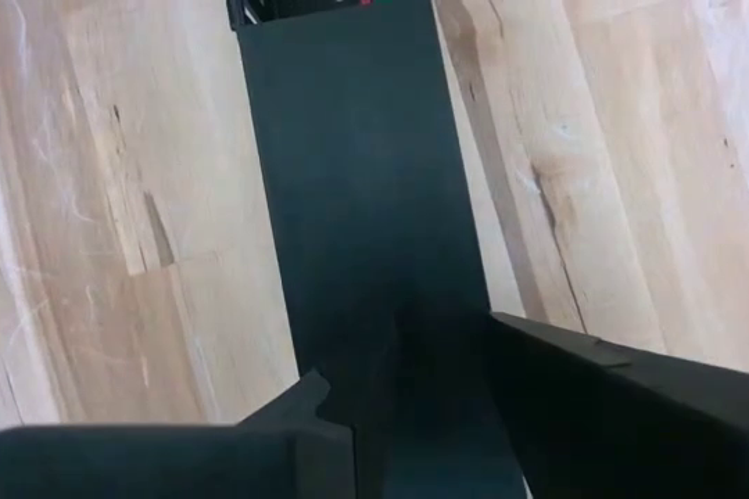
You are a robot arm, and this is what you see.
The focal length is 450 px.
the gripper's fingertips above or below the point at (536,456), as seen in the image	above
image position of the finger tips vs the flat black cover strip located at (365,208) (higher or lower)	lower
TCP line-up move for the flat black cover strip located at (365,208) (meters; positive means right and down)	(-0.02, -0.03)
